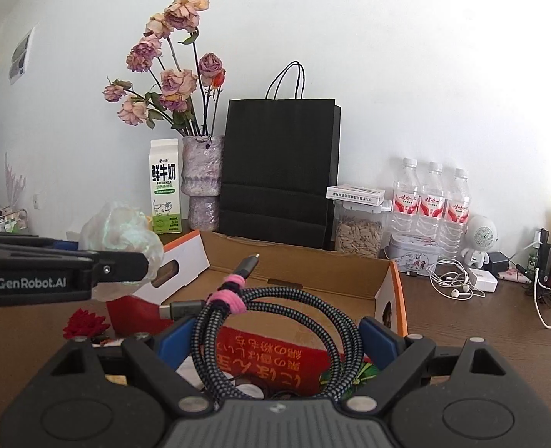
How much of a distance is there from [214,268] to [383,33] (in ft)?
2.154

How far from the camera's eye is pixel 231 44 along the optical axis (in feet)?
2.227

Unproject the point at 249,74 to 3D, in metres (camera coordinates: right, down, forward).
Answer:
(-0.069, -0.398, 0.684)

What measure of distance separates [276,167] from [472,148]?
46.5 centimetres

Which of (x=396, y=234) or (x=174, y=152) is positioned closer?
(x=396, y=234)

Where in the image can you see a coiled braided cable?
[278,321]

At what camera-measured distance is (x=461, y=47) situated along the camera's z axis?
48.2cm

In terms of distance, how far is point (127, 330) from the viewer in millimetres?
287

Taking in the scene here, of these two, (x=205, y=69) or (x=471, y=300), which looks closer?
(x=471, y=300)

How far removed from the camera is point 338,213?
57.1 cm

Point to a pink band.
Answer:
(228, 294)

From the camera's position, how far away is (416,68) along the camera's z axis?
1.779 feet

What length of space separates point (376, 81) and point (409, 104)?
9.3 cm

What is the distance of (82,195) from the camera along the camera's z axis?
3.382 ft

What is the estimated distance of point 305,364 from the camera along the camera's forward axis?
21.7cm

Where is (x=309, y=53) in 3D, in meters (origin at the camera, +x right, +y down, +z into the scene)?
(0.081, -0.427, 0.620)

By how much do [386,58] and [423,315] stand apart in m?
0.565

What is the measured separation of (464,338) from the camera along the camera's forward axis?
318mm
